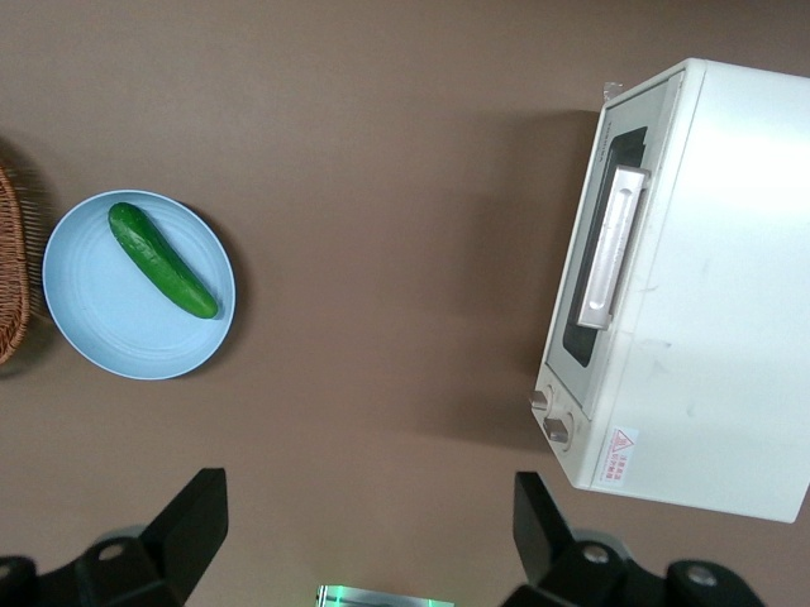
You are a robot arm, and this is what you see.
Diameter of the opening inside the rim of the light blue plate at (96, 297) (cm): 21.4 cm
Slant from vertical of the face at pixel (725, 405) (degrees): 89 deg
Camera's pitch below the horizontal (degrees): 78 deg
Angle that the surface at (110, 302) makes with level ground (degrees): 1 deg
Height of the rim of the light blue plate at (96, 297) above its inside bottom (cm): 1.9 cm
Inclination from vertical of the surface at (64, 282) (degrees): 67 deg
